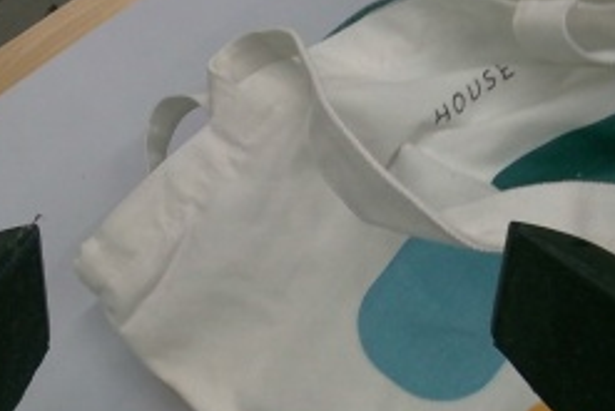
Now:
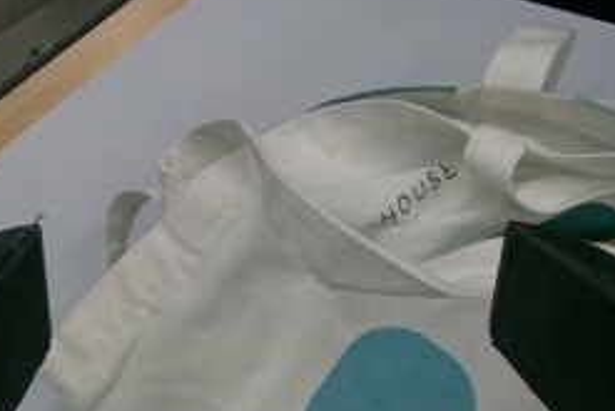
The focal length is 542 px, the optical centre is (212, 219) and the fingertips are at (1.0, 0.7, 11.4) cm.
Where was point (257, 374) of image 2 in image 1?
[310, 268]
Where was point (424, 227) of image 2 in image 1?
[479, 129]
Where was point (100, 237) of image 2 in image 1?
[141, 145]
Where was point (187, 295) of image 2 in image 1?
[237, 191]
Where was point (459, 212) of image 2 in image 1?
[516, 111]
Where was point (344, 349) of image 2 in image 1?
[404, 242]
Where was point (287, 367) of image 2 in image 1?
[344, 263]
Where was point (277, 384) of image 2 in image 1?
[331, 277]
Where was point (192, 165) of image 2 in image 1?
[241, 70]
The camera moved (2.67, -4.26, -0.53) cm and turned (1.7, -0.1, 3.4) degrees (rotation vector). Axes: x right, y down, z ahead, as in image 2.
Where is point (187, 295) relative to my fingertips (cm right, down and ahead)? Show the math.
Match in image 1: (237, 191)
Lens distortion: small
Without the rotation = (237, 191) rotated by (-1.7, 0.1, -3.4) degrees = (237, 206)
Disparity in y = 206 - 295 = -89 px
Pixels from centre = 206 - 219 = -13 px
Depth = (focal length * move down - pixels from centre * move ahead) / disparity = (542 * (-4.26) - (-13) * (-0.53)) / (-89) = (-2308.92 - 6.89) / (-89) = -2315.81 / (-89) = 26.0 cm
Right of the camera = (x - centre x) * depth / focal length = (187 - 212) * 26.0 / 542 = -1.2 cm
Down from the camera = (y - centre y) * depth / focal length = (295 - 219) * 26.0 / 542 = 3.6 cm
Offset = (right, down, depth) - fingertips = (-1.2, 3.6, 26.0) - (1.0, 0.7, 11.4) = (-2.2, 2.9, 14.6) cm
Between the fingers? no
